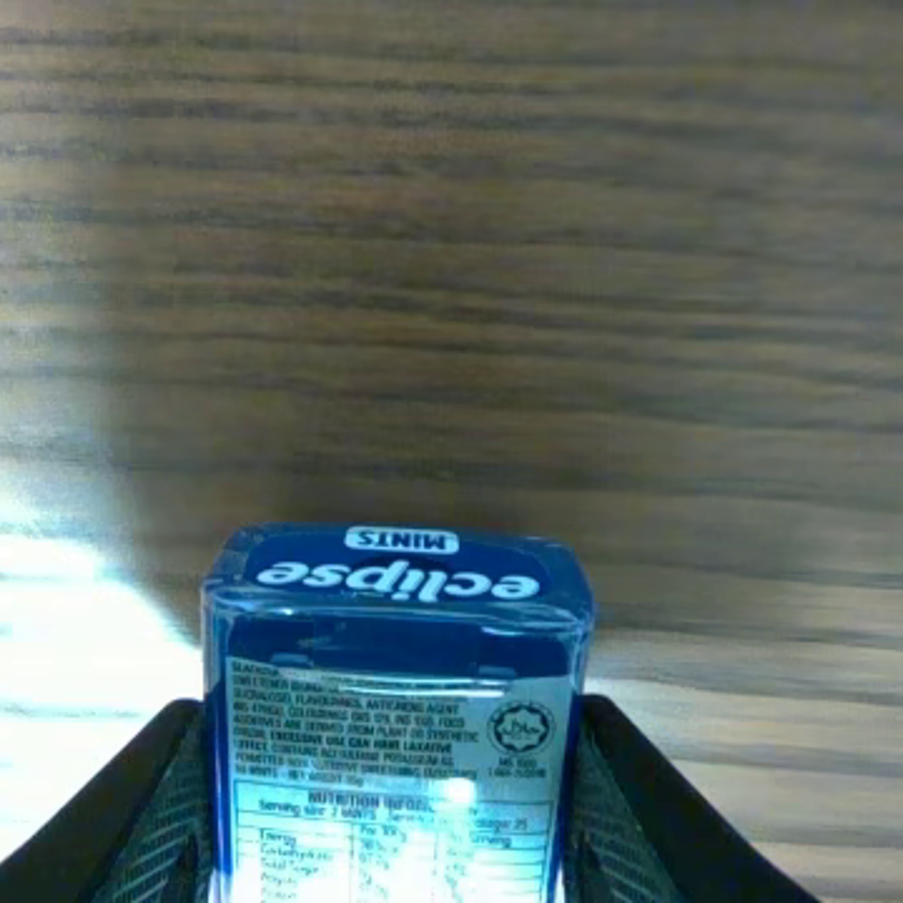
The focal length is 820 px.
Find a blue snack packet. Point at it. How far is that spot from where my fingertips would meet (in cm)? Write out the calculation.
Where the fingertips would meet: at (372, 741), depth ~ 9.5 cm
Blue snack packet: at (400, 638), depth ~ 7.8 cm
Ahead = object depth - fingertip depth = 7.8 - 9.5 = -1.7 cm
Right of the fingertips ~ 0.3 cm
Down from the fingertips ~ -1.6 cm
Total distance = sqrt(ahead**2 + right**2 + down**2) = sqrt((-1.7)**2 + 0.3**2 + (-1.6)**2) = 2.4 cm
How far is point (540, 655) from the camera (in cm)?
7.8
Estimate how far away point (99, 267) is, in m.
0.10
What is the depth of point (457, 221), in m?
0.09
